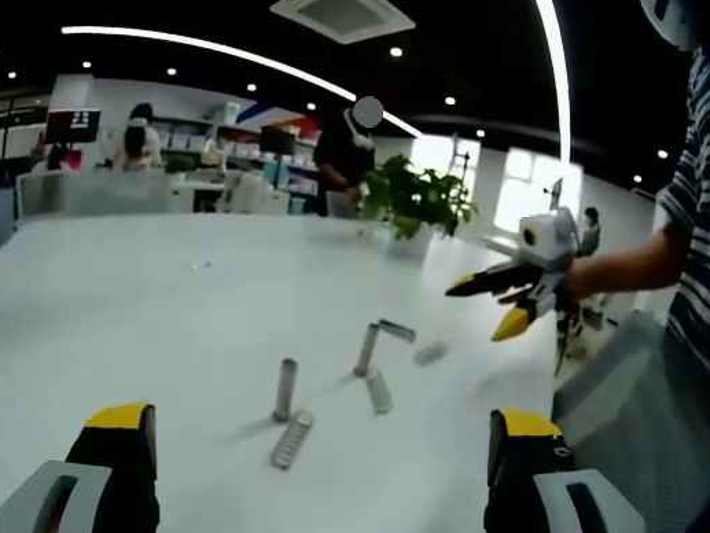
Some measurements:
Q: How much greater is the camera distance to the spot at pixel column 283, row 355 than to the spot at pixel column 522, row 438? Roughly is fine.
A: about 225 mm
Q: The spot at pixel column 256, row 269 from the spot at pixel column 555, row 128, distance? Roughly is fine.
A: about 4855 mm
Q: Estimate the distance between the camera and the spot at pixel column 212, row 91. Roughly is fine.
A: about 4015 mm
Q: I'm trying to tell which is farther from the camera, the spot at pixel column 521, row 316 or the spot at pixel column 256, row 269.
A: the spot at pixel column 256, row 269
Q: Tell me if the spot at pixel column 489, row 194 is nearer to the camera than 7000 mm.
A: yep
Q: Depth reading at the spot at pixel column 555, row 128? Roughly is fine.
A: about 3338 mm
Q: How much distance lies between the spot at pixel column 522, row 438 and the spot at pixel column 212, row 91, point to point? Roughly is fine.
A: about 5656 mm
